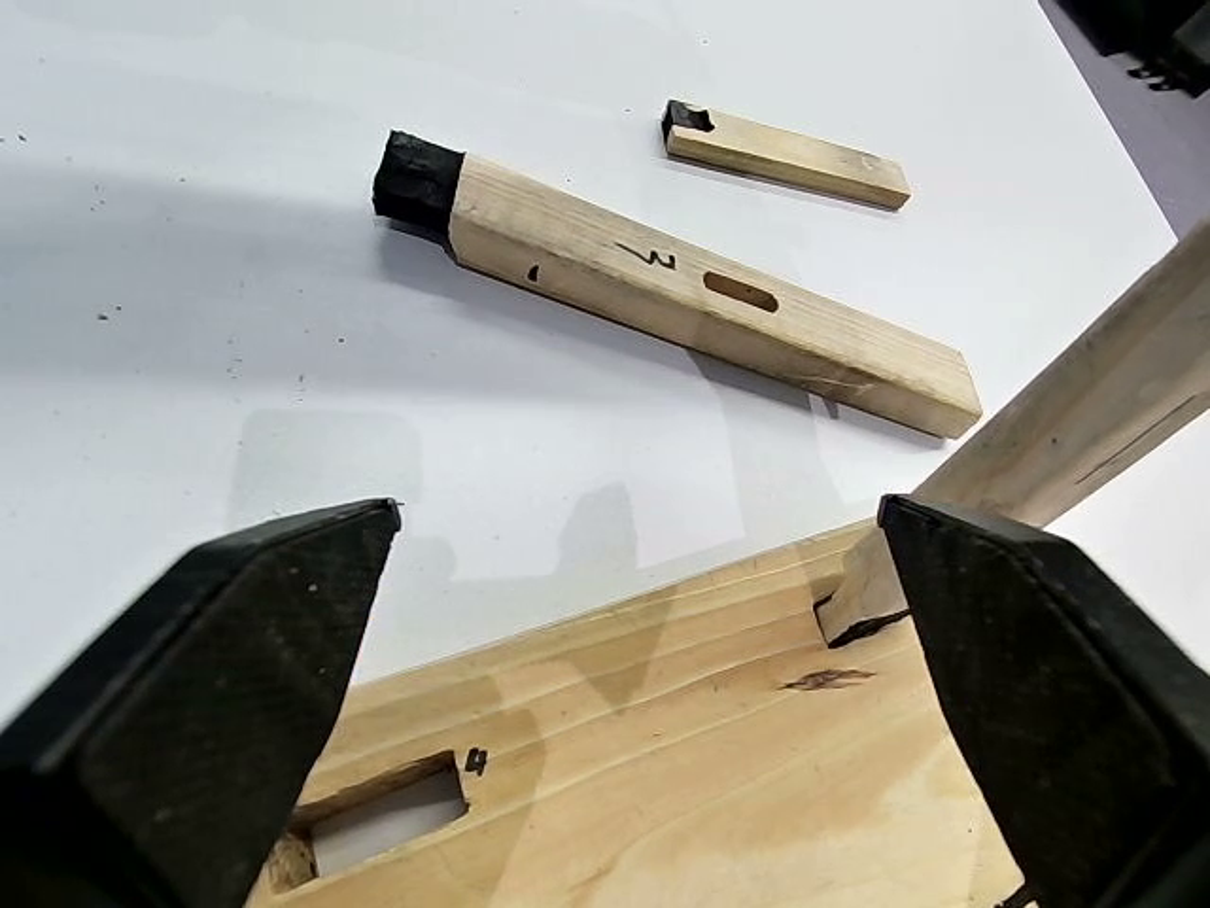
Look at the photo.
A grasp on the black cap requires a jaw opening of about 3 cm.
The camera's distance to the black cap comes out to 20 cm.
